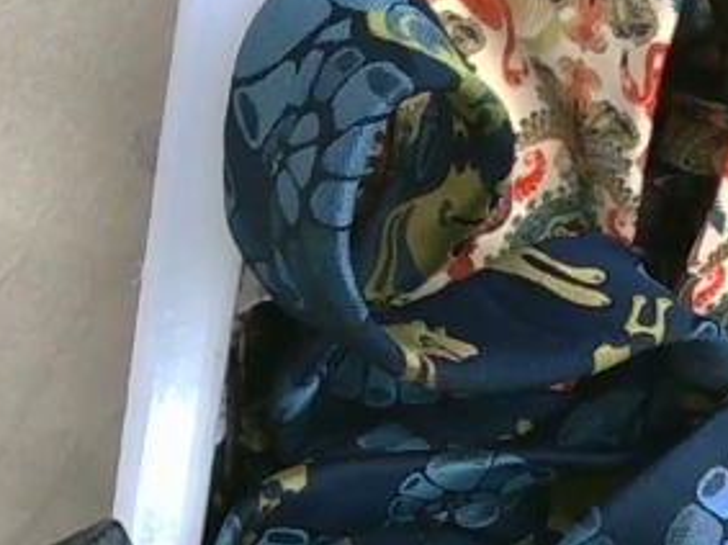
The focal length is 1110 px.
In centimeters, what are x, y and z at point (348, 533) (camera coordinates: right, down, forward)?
(-0.3, 5.2, 22.0)

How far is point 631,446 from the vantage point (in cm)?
20.9

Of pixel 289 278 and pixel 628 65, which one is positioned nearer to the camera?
pixel 289 278

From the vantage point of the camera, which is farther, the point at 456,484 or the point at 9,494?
the point at 9,494

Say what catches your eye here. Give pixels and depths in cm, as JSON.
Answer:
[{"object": "wall", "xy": [186, 291], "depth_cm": 16.4}]

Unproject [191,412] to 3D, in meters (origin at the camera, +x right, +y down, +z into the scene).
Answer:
(-0.025, 0.021, 0.169)

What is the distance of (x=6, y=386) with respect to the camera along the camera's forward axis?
26.5 cm

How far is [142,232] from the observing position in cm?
26.9

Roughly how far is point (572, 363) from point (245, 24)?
0.218ft

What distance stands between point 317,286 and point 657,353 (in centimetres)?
9.5

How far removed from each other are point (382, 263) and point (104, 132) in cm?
10.4

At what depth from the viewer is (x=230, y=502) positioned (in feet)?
0.688

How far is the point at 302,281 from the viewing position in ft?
0.471

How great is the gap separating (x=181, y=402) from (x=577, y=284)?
67mm

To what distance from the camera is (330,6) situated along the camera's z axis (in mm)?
146

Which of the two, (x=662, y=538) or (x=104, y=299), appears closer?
(x=662, y=538)

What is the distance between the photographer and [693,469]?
189 mm

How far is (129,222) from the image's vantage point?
0.877ft
